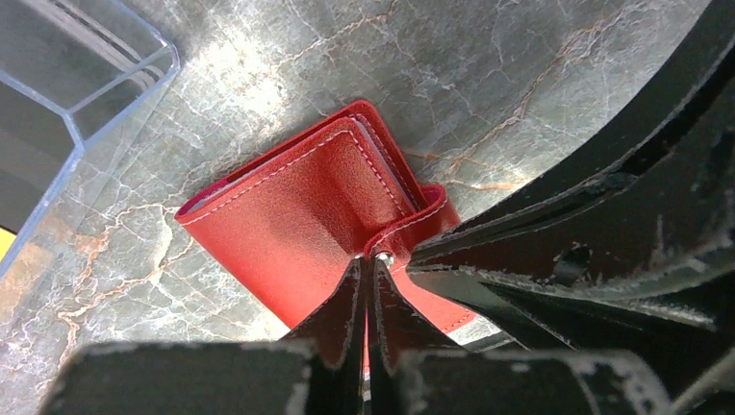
Q1. Please determine whether the point at 656,151 is closer to the camera than the point at 21,287.
A1. Yes

